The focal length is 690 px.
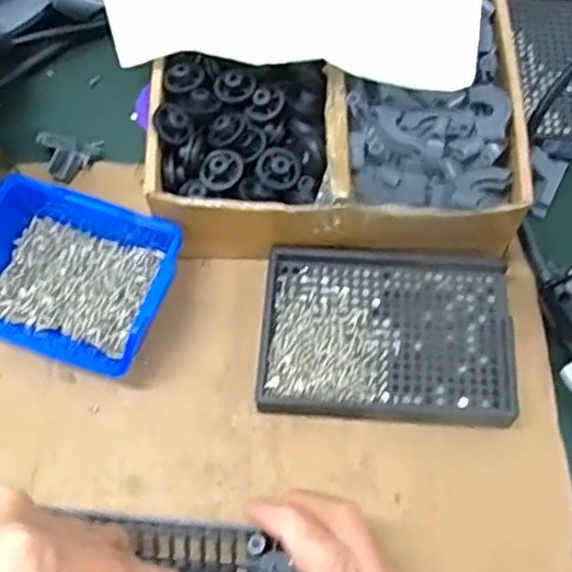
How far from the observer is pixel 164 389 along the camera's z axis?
38.7 centimetres

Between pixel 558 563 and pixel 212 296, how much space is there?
8.94 inches

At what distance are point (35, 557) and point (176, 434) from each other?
0.465 feet

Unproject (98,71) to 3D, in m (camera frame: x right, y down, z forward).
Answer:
(-0.130, -0.148, 0.471)

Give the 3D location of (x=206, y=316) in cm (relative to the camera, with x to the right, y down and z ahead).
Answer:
(-4.5, 1.7, 40.1)

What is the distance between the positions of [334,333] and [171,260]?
97 millimetres

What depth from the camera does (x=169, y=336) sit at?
39.6cm

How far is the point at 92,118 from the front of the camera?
1.526 ft

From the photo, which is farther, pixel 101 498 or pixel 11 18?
pixel 11 18

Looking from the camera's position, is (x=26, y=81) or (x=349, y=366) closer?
(x=349, y=366)

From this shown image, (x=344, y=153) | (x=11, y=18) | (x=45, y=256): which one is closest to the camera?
(x=344, y=153)

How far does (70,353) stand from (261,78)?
18.7 cm

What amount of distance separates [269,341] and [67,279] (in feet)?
0.40

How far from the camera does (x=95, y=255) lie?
404 mm

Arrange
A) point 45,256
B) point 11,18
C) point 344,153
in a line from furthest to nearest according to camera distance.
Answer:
1. point 11,18
2. point 45,256
3. point 344,153

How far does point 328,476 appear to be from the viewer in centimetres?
37.2

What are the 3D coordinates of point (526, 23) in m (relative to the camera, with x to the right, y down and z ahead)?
(0.172, -0.187, 0.474)

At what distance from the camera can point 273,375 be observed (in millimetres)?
372

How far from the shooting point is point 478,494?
0.37 meters

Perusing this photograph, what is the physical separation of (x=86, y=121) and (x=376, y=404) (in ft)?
0.89

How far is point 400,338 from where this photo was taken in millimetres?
379

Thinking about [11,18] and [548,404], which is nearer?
[548,404]

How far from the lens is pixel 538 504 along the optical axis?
0.36 m
